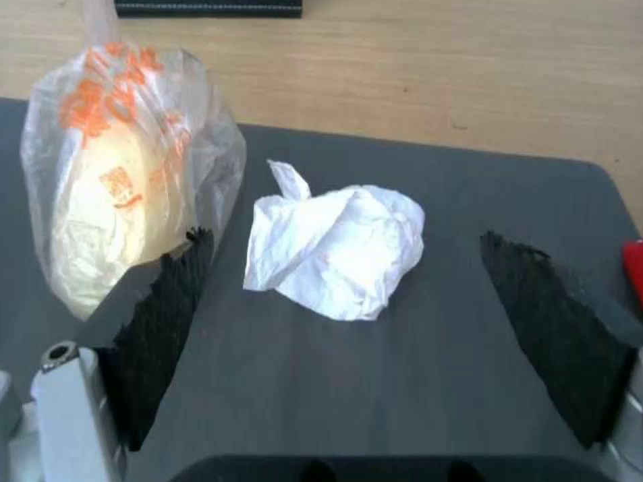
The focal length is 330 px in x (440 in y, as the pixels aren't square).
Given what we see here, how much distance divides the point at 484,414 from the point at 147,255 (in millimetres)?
174

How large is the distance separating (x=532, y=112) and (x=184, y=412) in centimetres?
32.7

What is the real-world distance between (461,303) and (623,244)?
12.9 centimetres

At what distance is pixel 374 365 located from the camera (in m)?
0.175

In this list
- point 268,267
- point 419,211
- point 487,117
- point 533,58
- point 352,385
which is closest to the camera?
point 268,267

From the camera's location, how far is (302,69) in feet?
1.013

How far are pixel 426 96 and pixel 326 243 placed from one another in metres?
0.193

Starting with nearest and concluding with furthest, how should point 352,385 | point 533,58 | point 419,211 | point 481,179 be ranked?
point 352,385
point 419,211
point 481,179
point 533,58

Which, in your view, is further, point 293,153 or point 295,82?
point 295,82

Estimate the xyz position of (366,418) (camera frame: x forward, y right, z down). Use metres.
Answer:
(0.161, 0.022, 0.066)

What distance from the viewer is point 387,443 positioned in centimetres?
15.7

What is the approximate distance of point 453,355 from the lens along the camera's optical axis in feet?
0.590

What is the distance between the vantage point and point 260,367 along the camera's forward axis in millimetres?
171

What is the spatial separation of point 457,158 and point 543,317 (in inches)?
7.21

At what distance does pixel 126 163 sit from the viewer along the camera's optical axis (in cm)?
14.4

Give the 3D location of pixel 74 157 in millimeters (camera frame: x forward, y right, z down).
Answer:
(145, -110, -28)

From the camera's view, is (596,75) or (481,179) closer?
(481,179)

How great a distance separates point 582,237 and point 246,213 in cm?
23.0

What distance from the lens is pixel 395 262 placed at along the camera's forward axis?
0.167 meters

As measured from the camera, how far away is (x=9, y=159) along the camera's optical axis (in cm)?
23.8

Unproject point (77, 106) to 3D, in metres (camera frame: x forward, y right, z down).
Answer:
(0.150, -0.112, -0.046)

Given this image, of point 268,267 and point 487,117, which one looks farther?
point 487,117

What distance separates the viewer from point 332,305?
18.4 cm
